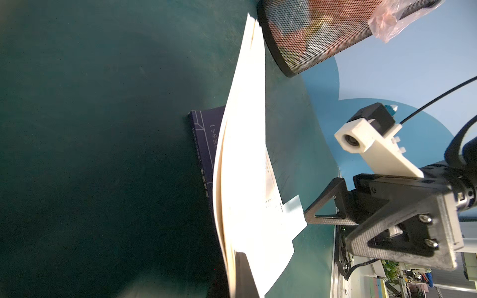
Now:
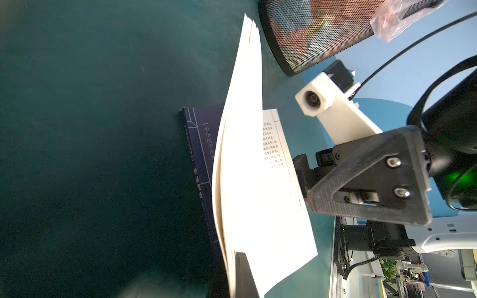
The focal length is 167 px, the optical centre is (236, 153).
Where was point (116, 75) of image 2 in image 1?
[116, 76]
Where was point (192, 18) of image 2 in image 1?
[191, 21]
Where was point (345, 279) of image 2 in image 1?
[346, 279]
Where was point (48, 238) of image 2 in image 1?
[47, 237]
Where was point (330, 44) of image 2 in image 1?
[329, 44]
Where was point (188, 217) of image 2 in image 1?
[187, 217]
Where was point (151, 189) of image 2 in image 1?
[151, 189]
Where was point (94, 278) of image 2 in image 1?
[93, 277]
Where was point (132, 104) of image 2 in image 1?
[131, 105]
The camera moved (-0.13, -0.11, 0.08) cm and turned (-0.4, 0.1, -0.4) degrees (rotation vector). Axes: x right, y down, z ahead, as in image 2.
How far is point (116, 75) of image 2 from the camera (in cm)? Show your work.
Match in image 1: (116, 76)
Lens distortion: small
Corrected for the turn = (116, 76) rotated by (0.4, -0.1, 0.4) degrees = (116, 74)
Disparity in y = 74 - 75 = -1 px, too small to triangulate
Estimated depth: about 11.6 cm
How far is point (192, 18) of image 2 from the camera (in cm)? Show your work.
Match in image 1: (191, 21)
Lens distortion: small, but non-square pixels can throw off triangulation
Estimated depth: about 18.6 cm
